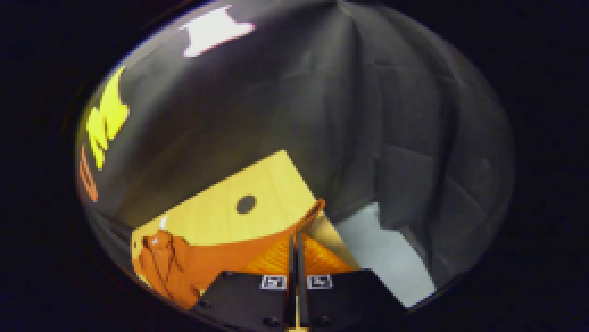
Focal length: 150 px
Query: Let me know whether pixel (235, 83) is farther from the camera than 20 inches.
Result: no
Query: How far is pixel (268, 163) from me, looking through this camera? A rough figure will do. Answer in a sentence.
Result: Pixel (268, 163) sits about 15 inches away.
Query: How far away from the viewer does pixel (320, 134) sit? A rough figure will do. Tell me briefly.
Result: About 16 inches.
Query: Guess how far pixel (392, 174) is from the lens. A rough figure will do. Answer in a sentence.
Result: Its depth is about 18 inches.
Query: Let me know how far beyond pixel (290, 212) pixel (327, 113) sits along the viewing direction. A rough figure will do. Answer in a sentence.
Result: Depth difference is 6 inches.
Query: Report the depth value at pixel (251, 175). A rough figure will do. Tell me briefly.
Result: Approximately 15 inches.
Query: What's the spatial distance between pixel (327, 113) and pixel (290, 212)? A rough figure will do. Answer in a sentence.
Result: It comes to 12 inches.
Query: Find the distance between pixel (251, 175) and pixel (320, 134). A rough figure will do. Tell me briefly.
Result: Somewhere around 9 inches.
